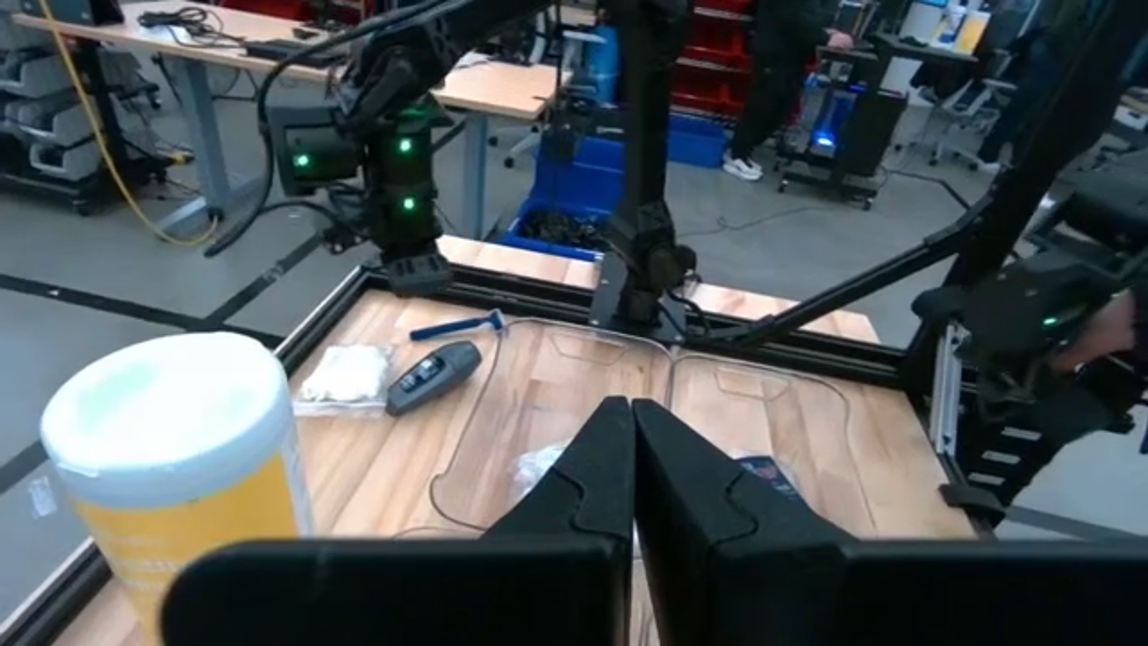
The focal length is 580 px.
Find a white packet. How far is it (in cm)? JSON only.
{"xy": [345, 384], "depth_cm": 61.1}
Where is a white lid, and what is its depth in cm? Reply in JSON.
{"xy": [169, 419], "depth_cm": 28.5}
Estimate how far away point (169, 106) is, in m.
3.195
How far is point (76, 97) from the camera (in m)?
2.311
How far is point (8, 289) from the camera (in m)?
1.994
